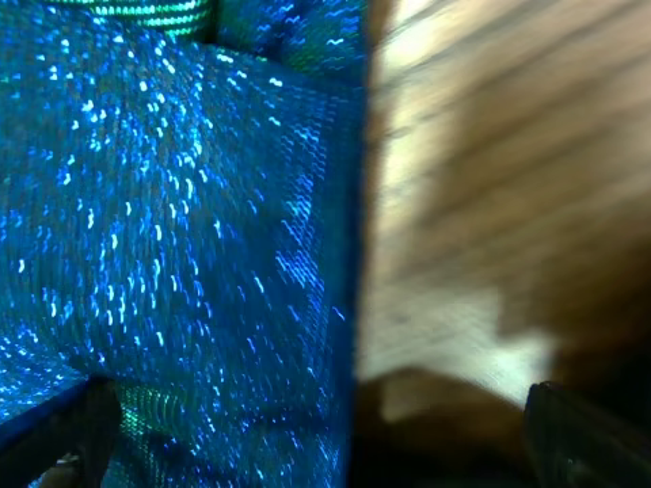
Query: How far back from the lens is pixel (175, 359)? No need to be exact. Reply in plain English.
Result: Depth: 0.13 m.
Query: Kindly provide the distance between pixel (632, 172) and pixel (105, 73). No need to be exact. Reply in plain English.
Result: Around 0.13 m, point to point.
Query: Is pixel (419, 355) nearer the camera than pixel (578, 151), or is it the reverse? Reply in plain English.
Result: Pixel (578, 151) is in front.
